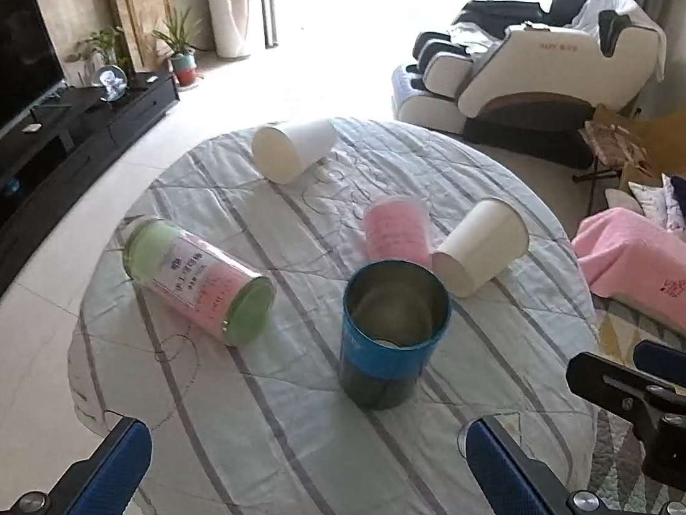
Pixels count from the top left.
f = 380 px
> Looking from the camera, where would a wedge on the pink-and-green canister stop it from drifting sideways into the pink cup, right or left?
Right
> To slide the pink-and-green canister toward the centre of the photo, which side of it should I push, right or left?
Left
